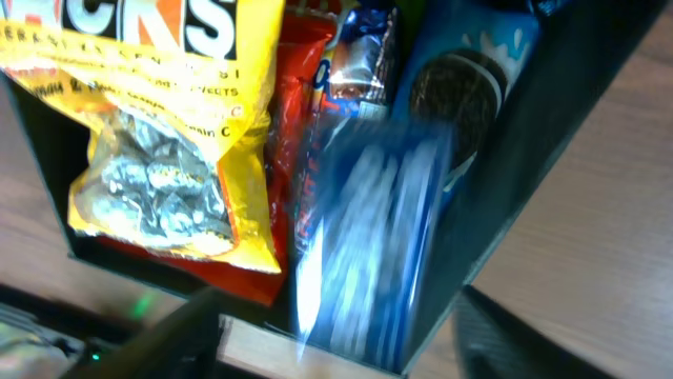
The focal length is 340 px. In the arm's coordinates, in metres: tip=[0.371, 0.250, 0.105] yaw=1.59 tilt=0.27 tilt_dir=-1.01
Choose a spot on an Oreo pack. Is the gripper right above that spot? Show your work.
Oreo pack: pixel (477, 38)
Going straight down, the gripper lands at: (382, 141)
Error right in the image ~ 0.032 m
Error up in the image ~ 0.062 m
Image right, in the arm's axes = (cos(yaw), sin(yaw)) = (cos(1.59), sin(1.59)) = (-0.019, 1.000)
Image up, in the arm's axes = (-sin(yaw), cos(yaw)) = (-1.000, -0.019)
Move = error right * image right + error up * image up = 0.032 * (-0.019, 1.000) + 0.062 * (-1.000, -0.019) = (-0.063, 0.031) m
Target = tip + move = (0.371, 0.250) + (-0.063, 0.031) = (0.308, 0.281) m
Length of the move = sqrt((-0.063)**2 + 0.031**2) = 0.070 m
Lined up (within 0.02 m)? 0.070 >= 0.02, so no
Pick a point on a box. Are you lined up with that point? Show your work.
Box: pixel (594, 33)
Going straight down, the gripper lands at: (382, 141)
Error right in the image ~ 0.060 m
Error up in the image ~ 0.067 m
Image right, in the arm's axes = (cos(yaw), sin(yaw)) = (cos(1.59), sin(1.59)) = (-0.019, 1.000)
Image up, in the arm's axes = (-sin(yaw), cos(yaw)) = (-1.000, -0.019)
Move = error right * image right + error up * image up = 0.060 * (-0.019, 1.000) + 0.067 * (-1.000, -0.019) = (-0.068, 0.059) m
Target = tip + move = (0.371, 0.250) + (-0.068, 0.059) = (0.303, 0.309) m
Length of the move = sqrt((-0.068)**2 + 0.059**2) = 0.090 m
Lined up (within 0.02 m)? 0.090 >= 0.02, so no
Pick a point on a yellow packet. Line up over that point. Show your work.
Yellow packet: pixel (95, 54)
Going straight down, the gripper lands at: (382, 141)
Error right in the image ~ -0.081 m
Error up in the image ~ 0.060 m
Image right, in the arm's axes = (cos(yaw), sin(yaw)) = (cos(1.59), sin(1.59)) = (-0.019, 1.000)
Image up, in the arm's axes = (-sin(yaw), cos(yaw)) = (-1.000, -0.019)
Move = error right * image right + error up * image up = -0.081 * (-0.019, 1.000) + 0.060 * (-1.000, -0.019) = (-0.058, -0.082) m
Target = tip + move = (0.371, 0.250) + (-0.058, -0.082) = (0.313, 0.168) m
Length of the move = sqrt((-0.058)**2 + (-0.082)**2) = 0.100 m
Lined up before moving (within 0.02 m)? 0.100 >= 0.02, so no
